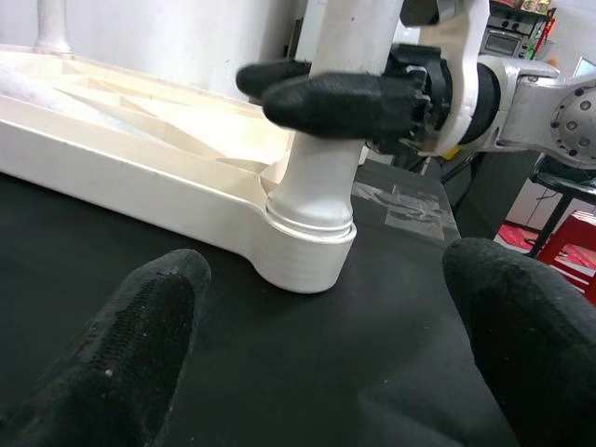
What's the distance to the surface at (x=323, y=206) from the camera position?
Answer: ~21.1 centimetres.
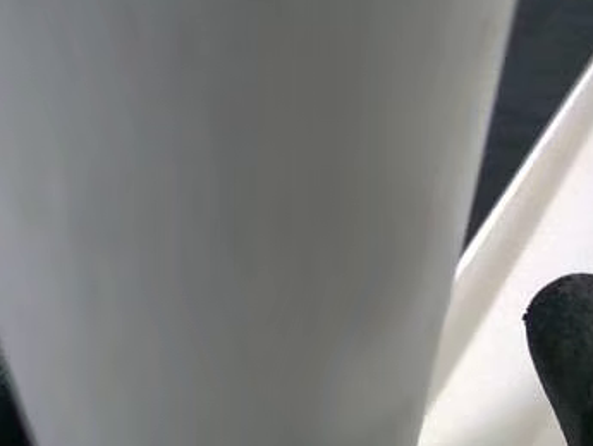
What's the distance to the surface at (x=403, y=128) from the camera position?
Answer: ~5.1 centimetres.
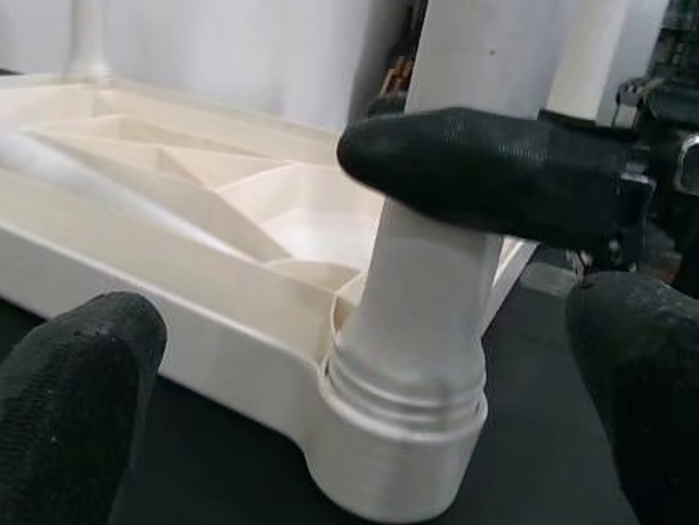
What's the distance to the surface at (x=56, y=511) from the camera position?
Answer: ~6.5 centimetres.
